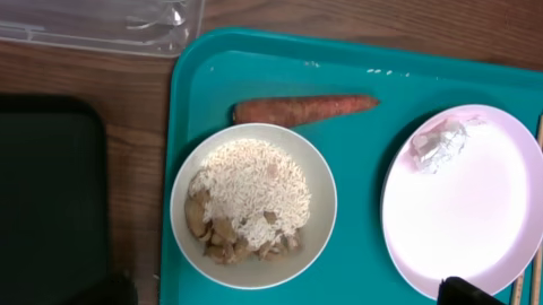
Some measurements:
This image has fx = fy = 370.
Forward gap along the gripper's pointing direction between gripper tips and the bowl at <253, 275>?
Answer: about 5 inches
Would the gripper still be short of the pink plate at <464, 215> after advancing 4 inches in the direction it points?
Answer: yes
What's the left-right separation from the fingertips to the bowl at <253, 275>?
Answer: 1 inch left
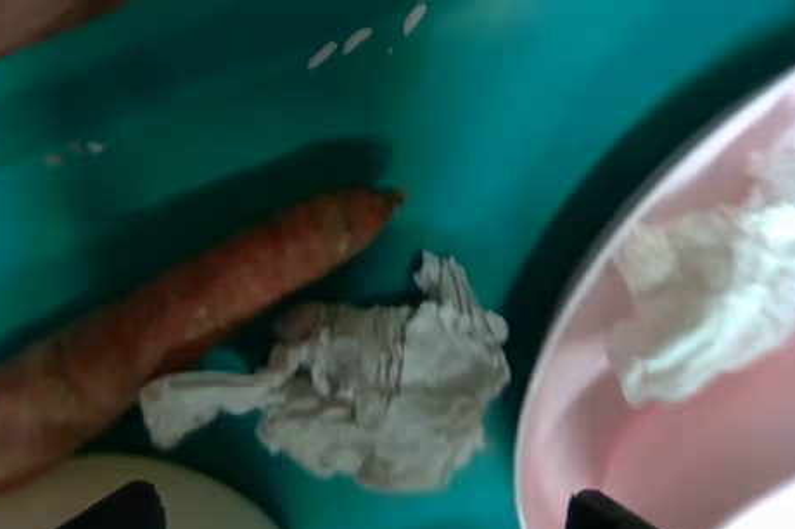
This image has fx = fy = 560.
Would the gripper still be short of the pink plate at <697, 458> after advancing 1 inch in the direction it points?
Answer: no
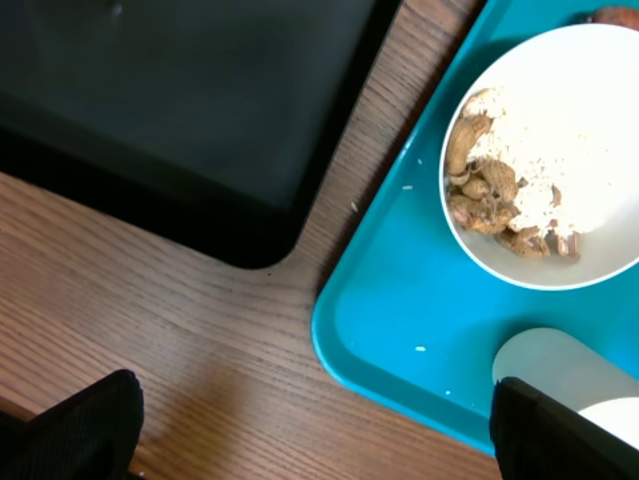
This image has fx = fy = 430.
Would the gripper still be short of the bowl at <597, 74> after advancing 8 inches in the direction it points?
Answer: no
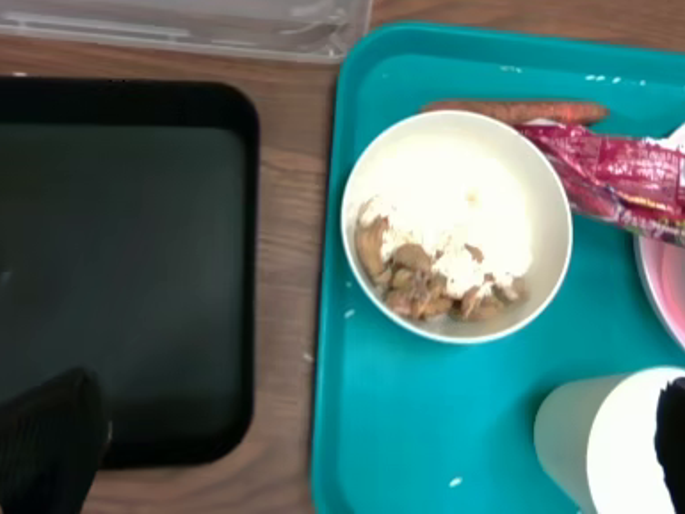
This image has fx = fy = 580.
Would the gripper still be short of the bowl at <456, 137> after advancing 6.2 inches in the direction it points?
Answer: yes
